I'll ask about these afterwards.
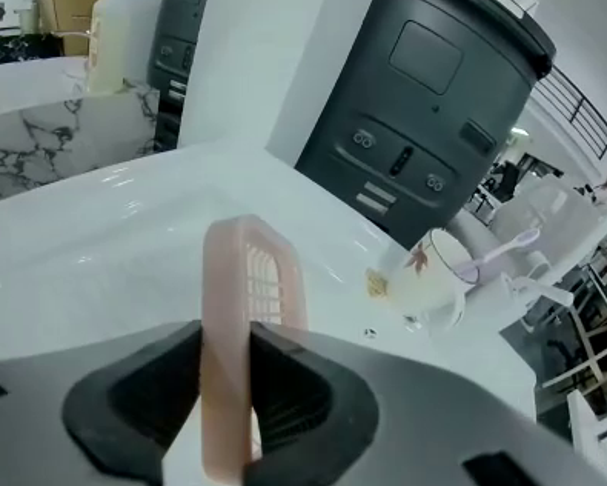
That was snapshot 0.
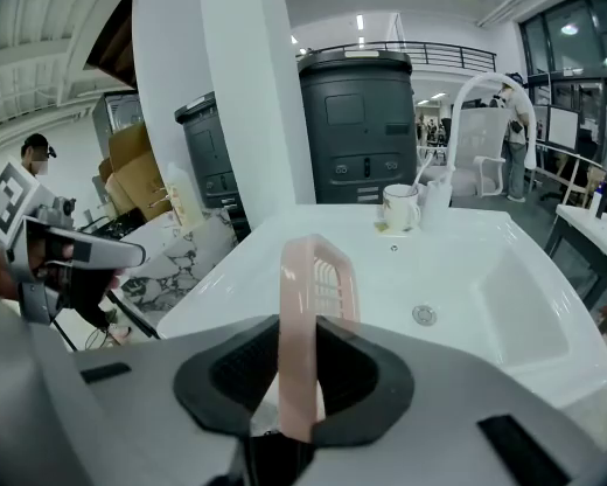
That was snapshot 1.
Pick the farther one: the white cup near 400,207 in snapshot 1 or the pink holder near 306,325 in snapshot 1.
the white cup
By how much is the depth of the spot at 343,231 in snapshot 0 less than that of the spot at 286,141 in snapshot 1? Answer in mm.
120mm
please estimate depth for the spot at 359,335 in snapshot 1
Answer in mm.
82mm
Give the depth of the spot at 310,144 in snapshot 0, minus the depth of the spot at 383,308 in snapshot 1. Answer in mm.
266mm
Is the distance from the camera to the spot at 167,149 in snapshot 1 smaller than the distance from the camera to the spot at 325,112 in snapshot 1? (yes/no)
no
